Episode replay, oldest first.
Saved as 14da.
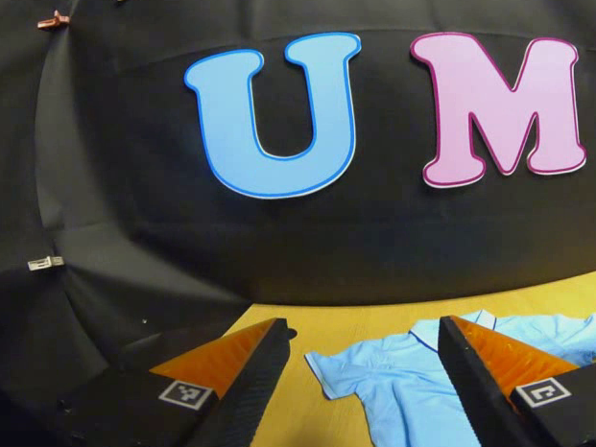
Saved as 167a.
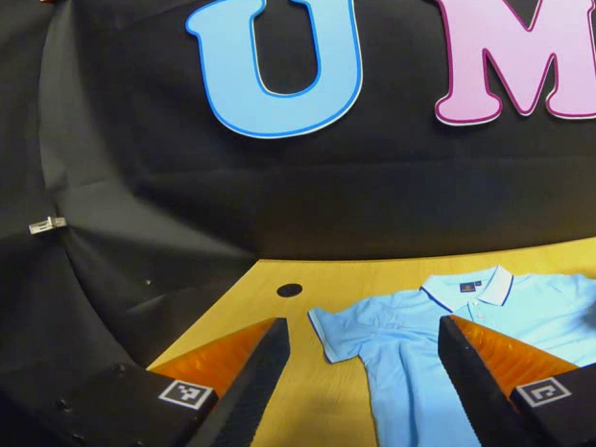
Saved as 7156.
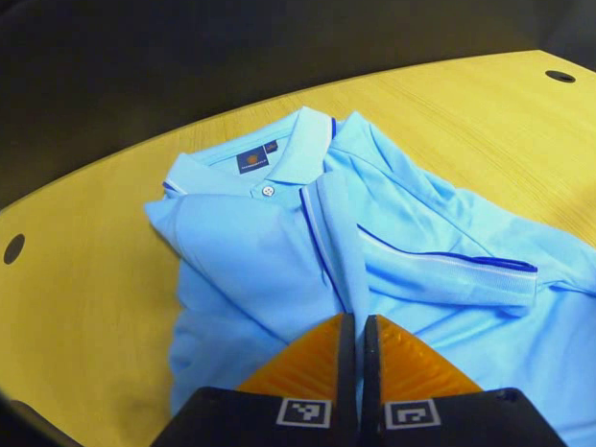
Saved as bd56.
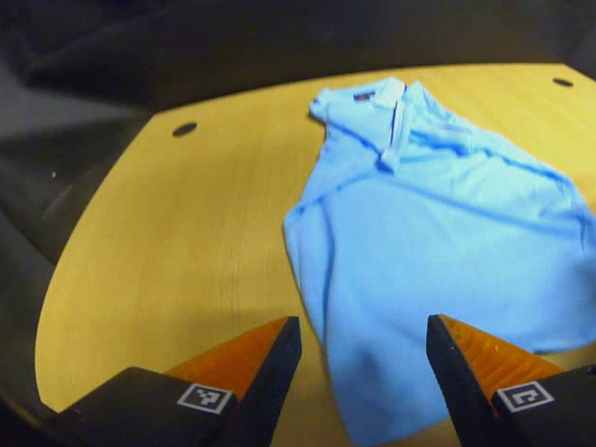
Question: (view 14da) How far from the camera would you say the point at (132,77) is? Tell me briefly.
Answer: The depth is 54.3 centimetres.

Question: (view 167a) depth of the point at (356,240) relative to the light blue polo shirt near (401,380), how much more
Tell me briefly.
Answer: By about 30.6 centimetres.

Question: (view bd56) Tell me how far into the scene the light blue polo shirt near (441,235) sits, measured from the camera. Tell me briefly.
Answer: The depth is 26.4 centimetres.

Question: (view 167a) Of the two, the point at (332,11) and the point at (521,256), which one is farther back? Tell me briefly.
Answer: Probably the point at (521,256).

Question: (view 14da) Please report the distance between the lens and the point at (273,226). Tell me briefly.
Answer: Roughly 62.4 centimetres from the viewpoint.

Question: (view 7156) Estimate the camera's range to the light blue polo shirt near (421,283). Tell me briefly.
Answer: Approximately 14.2 centimetres.

